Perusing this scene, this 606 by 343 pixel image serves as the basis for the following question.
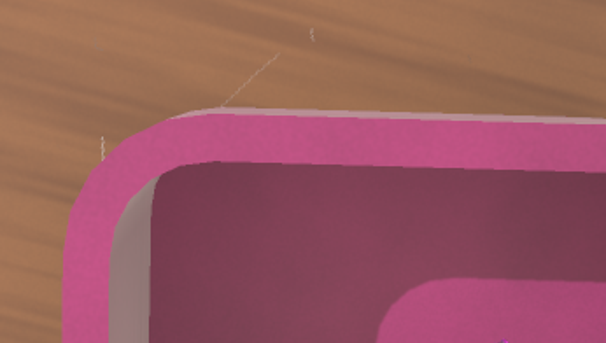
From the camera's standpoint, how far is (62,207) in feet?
0.663

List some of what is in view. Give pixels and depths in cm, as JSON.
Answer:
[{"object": "bin", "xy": [407, 284], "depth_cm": 20.5}]

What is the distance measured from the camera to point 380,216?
0.203m

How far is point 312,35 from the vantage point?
20.3 centimetres

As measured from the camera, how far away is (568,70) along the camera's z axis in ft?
0.678

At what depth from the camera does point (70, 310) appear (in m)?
0.136

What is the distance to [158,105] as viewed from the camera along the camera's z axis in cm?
20.2

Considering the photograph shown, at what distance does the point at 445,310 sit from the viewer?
206 mm
